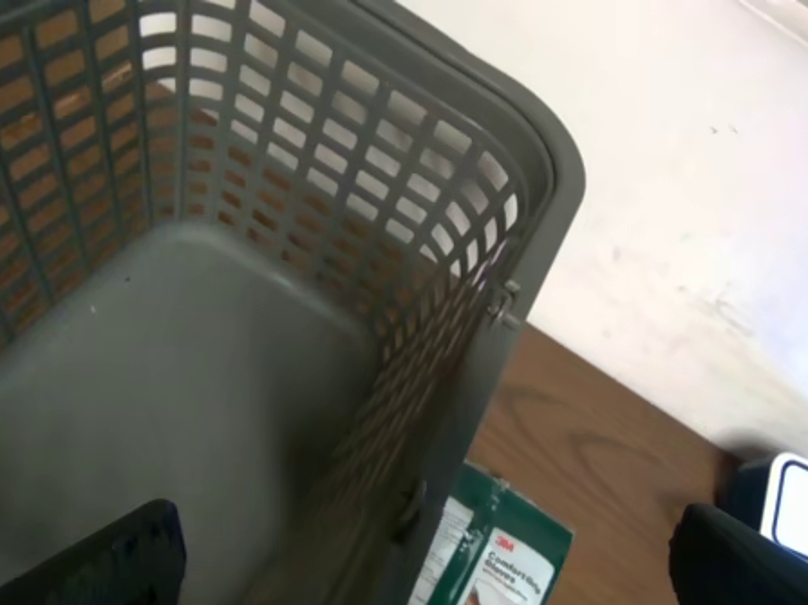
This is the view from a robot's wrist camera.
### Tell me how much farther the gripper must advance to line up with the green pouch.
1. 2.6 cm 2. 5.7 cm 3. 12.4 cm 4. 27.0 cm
4

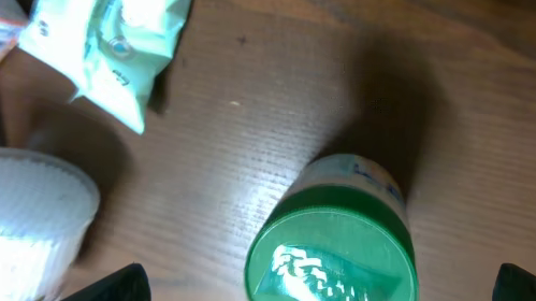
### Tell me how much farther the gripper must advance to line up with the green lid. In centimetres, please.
2.5 cm

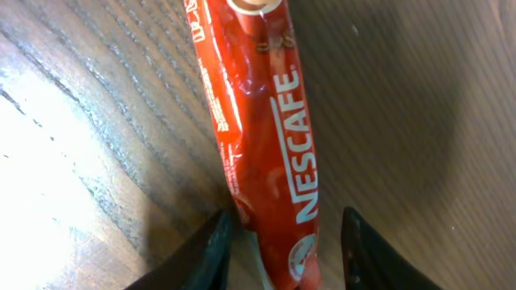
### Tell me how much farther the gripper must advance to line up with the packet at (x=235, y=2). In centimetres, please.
0.7 cm

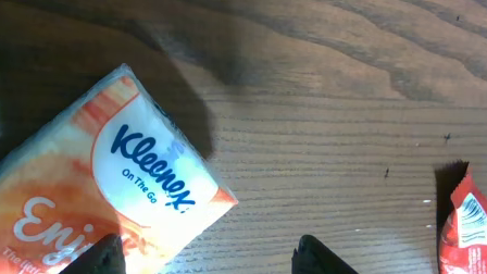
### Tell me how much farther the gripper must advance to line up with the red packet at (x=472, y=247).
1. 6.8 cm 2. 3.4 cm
1

